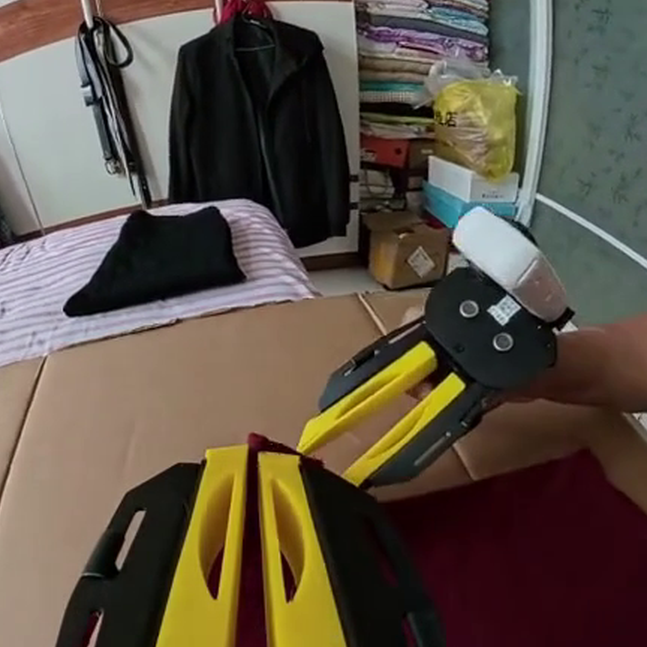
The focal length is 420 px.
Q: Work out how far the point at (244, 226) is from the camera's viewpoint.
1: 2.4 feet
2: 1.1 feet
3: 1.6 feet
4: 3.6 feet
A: 4
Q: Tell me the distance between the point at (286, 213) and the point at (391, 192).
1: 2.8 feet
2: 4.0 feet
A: 1
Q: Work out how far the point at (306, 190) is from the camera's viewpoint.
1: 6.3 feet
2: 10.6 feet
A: 1
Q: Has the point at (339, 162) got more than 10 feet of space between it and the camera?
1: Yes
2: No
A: 2
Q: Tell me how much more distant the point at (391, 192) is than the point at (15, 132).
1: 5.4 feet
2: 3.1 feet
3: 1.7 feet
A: 2
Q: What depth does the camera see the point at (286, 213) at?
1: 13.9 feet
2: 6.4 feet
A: 2
